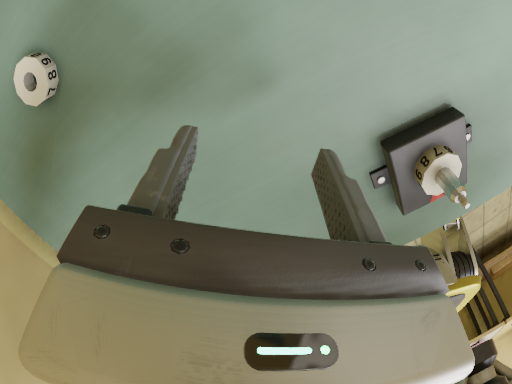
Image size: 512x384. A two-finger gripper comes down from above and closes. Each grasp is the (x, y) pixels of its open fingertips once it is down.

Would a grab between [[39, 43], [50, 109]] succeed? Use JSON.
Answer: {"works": true}

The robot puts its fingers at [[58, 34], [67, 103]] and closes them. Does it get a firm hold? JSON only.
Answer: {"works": false, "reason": "slips"}

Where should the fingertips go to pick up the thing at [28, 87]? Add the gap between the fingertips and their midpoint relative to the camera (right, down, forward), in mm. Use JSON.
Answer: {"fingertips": [[28, 45], [49, 109]], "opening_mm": 76, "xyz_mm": [-223, -117, 183]}

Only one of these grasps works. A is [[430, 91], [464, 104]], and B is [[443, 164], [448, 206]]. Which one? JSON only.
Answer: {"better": "B", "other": "slips"}

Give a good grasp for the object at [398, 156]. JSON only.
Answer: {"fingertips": [[429, 209], [470, 159]]}

